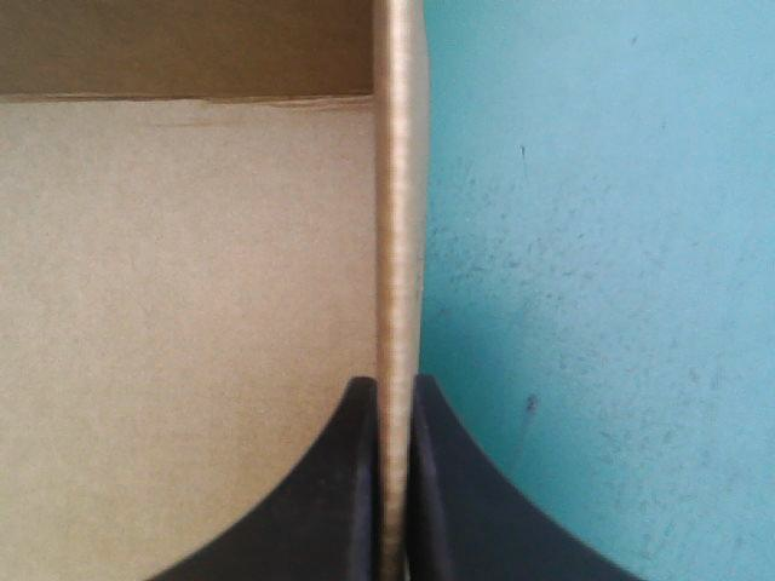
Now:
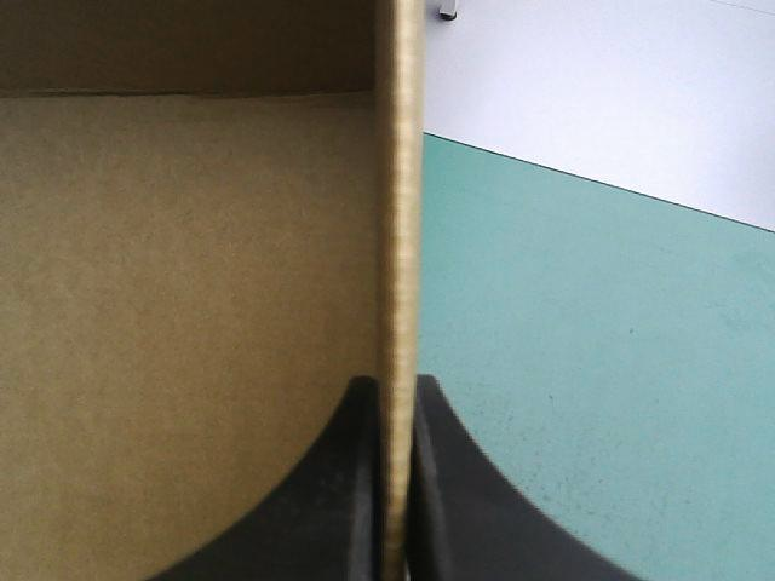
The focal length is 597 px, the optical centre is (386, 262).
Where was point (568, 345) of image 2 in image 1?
[544, 82]
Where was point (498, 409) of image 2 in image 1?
[456, 176]
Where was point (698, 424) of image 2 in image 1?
[714, 147]
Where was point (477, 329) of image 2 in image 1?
[431, 87]
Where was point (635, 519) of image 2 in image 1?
[621, 274]
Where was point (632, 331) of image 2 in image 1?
[632, 44]
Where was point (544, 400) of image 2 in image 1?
[512, 155]
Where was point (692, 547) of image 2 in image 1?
[694, 296]
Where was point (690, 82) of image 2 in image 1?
out of view
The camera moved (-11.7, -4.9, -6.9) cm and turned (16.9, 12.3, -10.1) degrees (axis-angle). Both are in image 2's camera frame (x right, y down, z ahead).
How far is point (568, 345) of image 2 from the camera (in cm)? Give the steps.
Match in image 1: (544, 82)
Lens distortion: small
Without the rotation = (544, 82) rotated by (-16.9, -12.3, 10.1) degrees = (421, 283)
Disparity in x = 421 − 568 = -147 px
Pixels from centre = 421 − 386 = 35 px
Depth = (focal length × move right − pixels from centre × move ahead) ÷ disparity = (597 × (-11.7) − 35 × (-6.9)) ÷ (-147) = (-6984.9 − (-241.5)) ÷ (-147) = -6743.4 ÷ (-147) = 45.9 cm
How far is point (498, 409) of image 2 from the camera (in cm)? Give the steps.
Match in image 1: (456, 176)
Lens distortion: small
Without the rotation = (456, 176) rotated by (-16.9, -12.3, 10.1) degrees = (325, 355)
Disparity in x = 325 − 498 = -173 px
Pixels from centre = 325 − 386 = -61 px
Depth = (focal length × move right − pixels from centre × move ahead) ÷ disparity = (597 × (-11.7) − (-61) × (-6.9)) ÷ (-173) = (-6984.9 − 420.9) ÷ (-173) = -7405.8 ÷ (-173) = 42.8 cm
